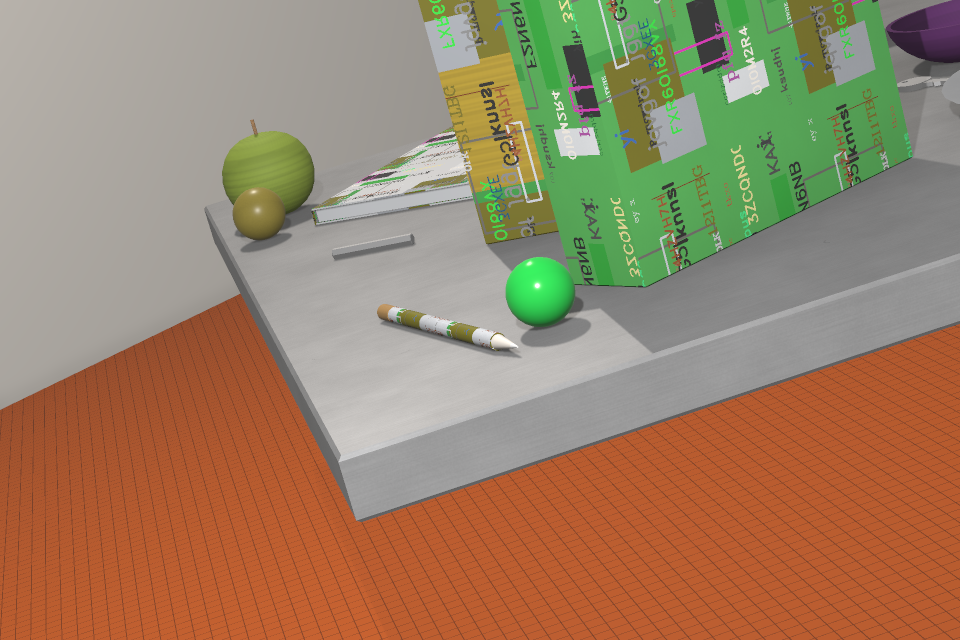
Query: Find the distance between point (733, 126) and the camera.
Result: 1.009 m
Query: Compared with point (534, 213), is the pen at (445, 327) closer to the camera? Answer yes or no.
Result: yes
Query: Along the viewing direction, how far away is the ball at (540, 292)?
Result: 0.944 m
Query: What depth would a depth sensor at the camera report for point (235, 59)?
Result: 4.771 m
